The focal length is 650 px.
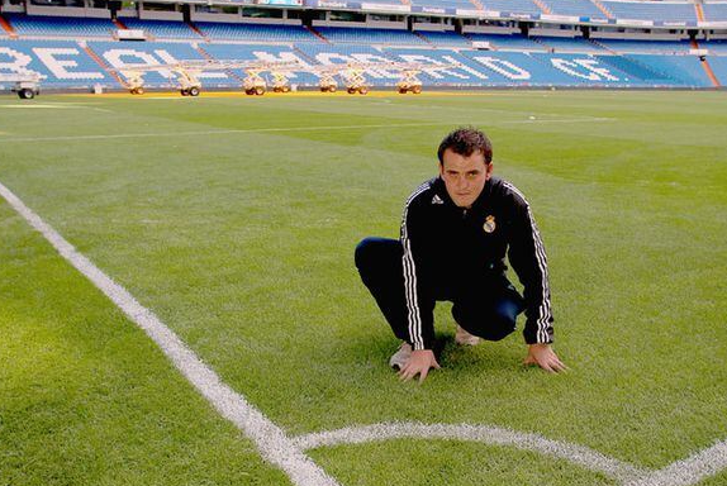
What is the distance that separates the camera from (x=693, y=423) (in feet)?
8.72

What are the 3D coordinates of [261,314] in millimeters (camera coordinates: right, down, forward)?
(-612, 434, 3965)

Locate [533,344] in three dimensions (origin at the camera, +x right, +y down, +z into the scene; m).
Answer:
(0.84, 0.50, 3.16)

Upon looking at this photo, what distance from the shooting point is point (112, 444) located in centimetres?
254

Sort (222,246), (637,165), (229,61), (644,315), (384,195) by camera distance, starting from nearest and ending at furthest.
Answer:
(644,315) < (222,246) < (384,195) < (637,165) < (229,61)

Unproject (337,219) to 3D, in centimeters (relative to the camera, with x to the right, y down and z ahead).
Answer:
(-26, -23, 663)

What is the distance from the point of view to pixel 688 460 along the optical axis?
239 centimetres

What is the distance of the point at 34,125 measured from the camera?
54.2 ft

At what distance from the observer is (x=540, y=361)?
3.18 m

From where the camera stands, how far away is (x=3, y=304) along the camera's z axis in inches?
162

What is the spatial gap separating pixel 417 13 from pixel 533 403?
55398 millimetres

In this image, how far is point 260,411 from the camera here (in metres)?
2.79

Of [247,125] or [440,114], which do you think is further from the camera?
[440,114]

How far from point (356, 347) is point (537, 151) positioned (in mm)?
9589

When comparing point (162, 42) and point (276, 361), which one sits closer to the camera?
point (276, 361)

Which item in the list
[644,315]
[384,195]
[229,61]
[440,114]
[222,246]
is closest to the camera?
[644,315]

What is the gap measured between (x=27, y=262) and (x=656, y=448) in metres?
4.50

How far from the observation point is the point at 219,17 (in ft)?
163

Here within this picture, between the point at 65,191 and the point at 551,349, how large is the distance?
654 centimetres

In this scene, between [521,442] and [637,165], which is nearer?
[521,442]

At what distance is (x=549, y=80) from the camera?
53143 millimetres

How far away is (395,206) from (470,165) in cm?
446

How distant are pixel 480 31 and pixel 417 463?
205 feet
